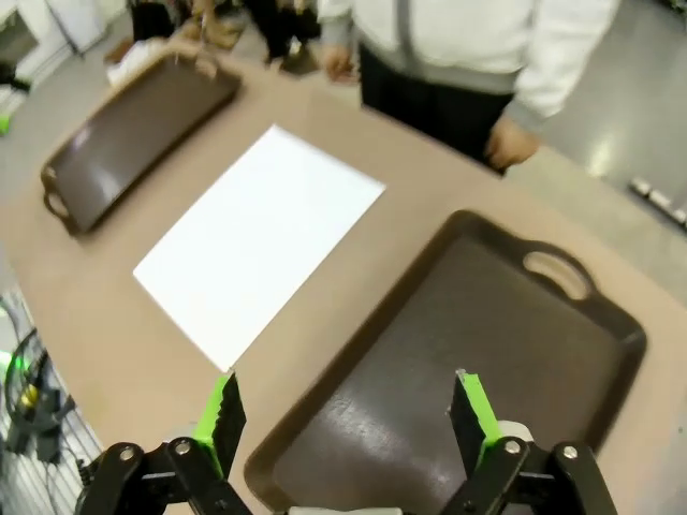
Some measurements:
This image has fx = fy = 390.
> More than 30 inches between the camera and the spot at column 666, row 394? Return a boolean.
False
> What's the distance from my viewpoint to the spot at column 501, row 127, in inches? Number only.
22.8
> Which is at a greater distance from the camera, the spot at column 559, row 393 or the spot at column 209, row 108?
spot at column 209, row 108
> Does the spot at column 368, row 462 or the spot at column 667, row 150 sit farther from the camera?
spot at column 667, row 150
